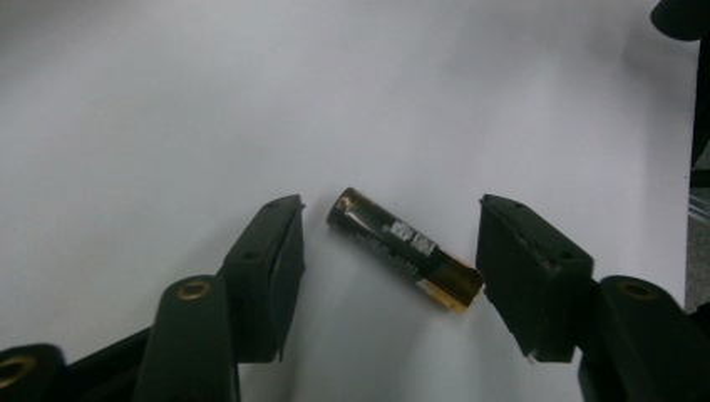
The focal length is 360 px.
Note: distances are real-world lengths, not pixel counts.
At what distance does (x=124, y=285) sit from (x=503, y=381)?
0.11 m

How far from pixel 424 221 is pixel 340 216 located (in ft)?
0.11

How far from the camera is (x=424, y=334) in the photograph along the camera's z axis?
11.1 cm

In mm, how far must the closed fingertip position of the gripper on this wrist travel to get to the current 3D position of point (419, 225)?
19

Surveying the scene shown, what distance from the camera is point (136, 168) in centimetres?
11.9

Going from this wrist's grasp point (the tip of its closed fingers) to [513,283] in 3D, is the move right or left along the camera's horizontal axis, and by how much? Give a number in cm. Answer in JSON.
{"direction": "right", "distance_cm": 2.5}

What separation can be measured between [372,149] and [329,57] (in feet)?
0.16

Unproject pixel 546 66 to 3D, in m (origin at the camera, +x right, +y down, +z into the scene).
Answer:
(0.095, -0.067, 0.179)

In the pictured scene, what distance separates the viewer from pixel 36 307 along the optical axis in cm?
9.7

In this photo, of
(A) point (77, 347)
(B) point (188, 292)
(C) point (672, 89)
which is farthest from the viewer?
(C) point (672, 89)

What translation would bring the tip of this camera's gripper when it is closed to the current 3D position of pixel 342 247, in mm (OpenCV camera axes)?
(-14, 7, 5)

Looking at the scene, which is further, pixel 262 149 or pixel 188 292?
pixel 262 149

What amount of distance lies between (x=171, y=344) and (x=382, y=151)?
103 mm

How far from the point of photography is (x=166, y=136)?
4.97 inches

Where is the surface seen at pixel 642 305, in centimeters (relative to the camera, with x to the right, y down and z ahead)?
(4.7, 1.7, 5.9)

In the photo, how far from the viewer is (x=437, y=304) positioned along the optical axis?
0.12 meters

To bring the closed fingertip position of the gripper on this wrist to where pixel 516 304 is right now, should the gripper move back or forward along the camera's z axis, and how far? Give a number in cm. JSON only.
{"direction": "back", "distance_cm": 3.5}

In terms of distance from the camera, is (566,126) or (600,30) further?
(600,30)

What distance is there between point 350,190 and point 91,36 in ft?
0.40

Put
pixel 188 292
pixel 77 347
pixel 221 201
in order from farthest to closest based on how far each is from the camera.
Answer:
pixel 221 201, pixel 77 347, pixel 188 292

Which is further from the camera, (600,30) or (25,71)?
(600,30)

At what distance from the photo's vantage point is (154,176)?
0.12m

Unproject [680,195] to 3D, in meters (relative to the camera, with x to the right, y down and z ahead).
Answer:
(0.140, -0.003, 0.155)

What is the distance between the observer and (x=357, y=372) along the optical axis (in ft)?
0.34

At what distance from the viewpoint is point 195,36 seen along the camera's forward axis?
0.15m

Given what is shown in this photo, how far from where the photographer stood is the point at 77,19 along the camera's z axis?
14.3 cm

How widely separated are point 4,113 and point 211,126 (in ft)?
0.21
